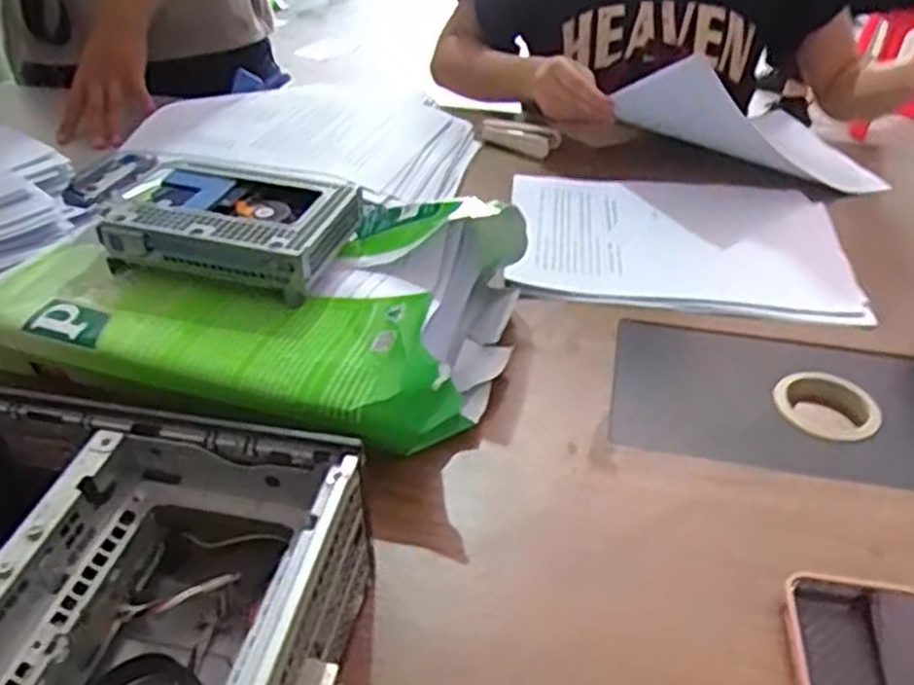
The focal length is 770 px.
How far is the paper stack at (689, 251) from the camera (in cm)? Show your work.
Edge pixels: (505, 269), (869, 300)
Physical span ≈ 33.6 cm
Span in pixels = √((869 − 505)² + (300 − 269)²) = 365 px
Distance = focal length × physical span / span in pixels = 770 × 33.6 / 365 = 70.9 cm
